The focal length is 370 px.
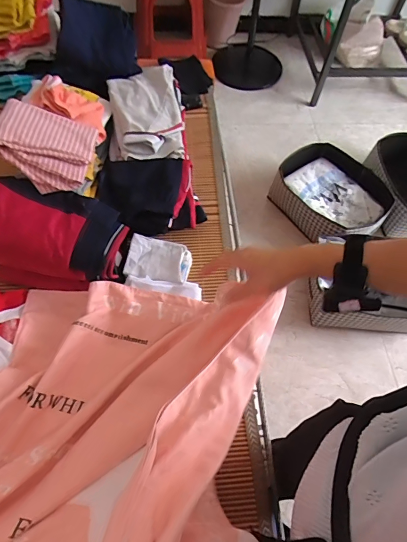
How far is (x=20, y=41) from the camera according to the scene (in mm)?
1000

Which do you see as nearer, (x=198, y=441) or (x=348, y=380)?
(x=198, y=441)

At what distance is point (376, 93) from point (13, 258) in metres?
2.143

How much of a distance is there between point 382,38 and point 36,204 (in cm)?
234.2

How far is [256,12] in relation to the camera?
95.70 inches

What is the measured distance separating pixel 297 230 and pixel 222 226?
737 millimetres

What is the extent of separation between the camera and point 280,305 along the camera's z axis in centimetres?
63.4

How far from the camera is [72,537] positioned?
55.7 centimetres

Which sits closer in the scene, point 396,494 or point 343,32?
point 396,494

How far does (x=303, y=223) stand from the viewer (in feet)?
5.031

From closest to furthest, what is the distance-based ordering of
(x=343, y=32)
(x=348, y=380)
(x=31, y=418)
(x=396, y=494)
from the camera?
(x=396, y=494) → (x=31, y=418) → (x=348, y=380) → (x=343, y=32)

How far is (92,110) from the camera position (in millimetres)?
991

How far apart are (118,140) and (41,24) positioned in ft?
1.160

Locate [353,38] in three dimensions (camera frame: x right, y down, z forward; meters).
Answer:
(0.867, -1.344, 2.175)

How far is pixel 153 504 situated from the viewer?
327 mm

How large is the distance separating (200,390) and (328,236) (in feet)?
3.312

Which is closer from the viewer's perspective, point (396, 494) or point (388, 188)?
point (396, 494)

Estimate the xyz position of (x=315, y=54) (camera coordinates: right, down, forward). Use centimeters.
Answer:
(74.7, -143.5, 249.4)

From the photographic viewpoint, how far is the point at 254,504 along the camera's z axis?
0.662m

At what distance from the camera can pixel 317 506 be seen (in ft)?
1.179

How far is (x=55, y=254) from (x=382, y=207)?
1315mm

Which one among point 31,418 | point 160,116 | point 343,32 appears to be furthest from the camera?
point 343,32

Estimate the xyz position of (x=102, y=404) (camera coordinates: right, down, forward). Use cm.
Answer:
(-21.0, 27.9, 75.8)
